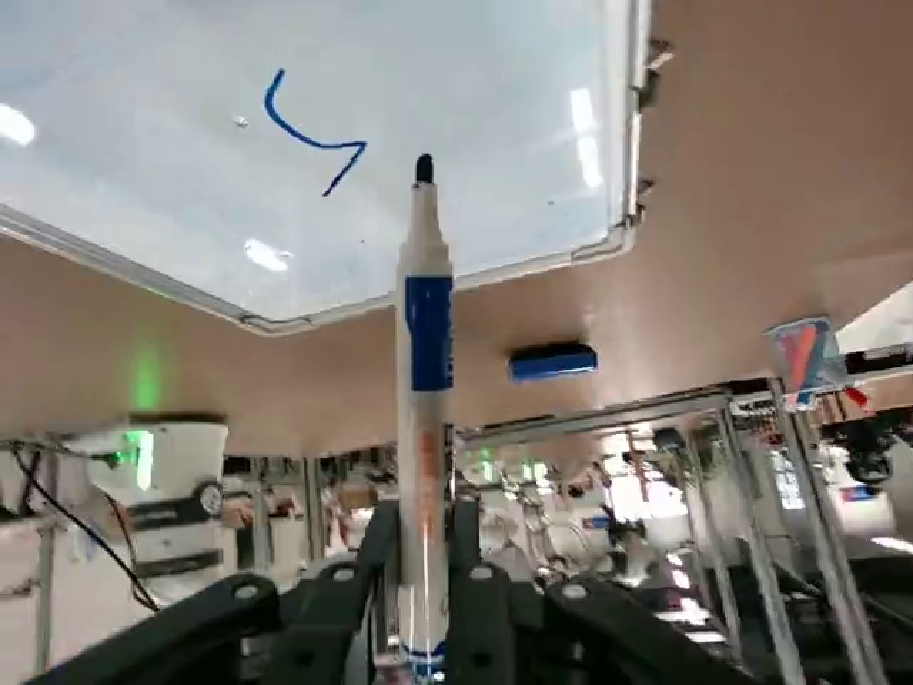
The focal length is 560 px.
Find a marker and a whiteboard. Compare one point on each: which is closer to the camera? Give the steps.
Marker: pixel (425, 270), depth ≈ 12.8 cm
Whiteboard: pixel (248, 200), depth ≈ 28.0 cm
Compare the depths: 12.8 < 28.0
Closer to the camera: marker
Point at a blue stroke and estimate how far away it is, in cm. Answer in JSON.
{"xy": [360, 146], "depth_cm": 25.1}
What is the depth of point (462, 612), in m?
0.095
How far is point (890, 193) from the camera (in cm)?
40.7
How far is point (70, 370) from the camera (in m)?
0.517
